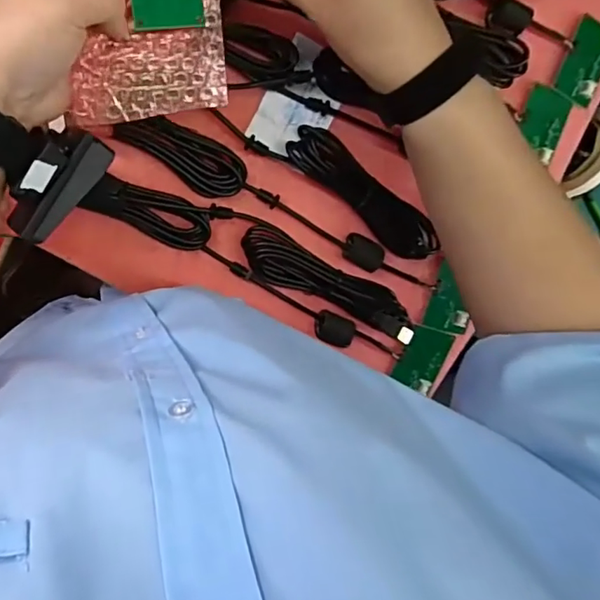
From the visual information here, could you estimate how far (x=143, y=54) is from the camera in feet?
0.962

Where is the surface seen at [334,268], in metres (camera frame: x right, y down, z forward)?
(0.023, -0.029, 0.464)

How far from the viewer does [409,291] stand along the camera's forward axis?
1.664 feet

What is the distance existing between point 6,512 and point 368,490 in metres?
0.133

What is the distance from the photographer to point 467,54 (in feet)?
1.074

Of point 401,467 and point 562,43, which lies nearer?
point 401,467

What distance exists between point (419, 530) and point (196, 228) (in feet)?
0.895

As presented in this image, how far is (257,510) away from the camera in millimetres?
215

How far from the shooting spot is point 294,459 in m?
0.228

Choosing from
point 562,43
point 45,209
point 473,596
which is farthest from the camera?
point 562,43

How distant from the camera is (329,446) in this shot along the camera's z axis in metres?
0.238

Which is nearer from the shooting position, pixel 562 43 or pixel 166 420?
pixel 166 420

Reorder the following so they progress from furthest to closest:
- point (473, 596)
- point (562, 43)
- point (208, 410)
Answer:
point (562, 43)
point (208, 410)
point (473, 596)

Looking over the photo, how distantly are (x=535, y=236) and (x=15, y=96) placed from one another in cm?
30.2

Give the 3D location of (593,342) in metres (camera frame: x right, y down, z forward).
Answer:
(0.162, 0.020, 0.354)

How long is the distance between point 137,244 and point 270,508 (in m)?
0.273

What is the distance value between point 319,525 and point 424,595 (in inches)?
1.54

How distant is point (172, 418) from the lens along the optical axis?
230 mm

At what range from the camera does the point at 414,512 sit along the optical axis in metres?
0.228

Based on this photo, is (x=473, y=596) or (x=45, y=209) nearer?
(x=473, y=596)

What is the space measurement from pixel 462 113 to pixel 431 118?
1.6 centimetres

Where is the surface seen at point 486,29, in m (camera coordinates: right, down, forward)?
(0.149, -0.228, 0.460)

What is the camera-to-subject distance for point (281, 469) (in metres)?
0.225
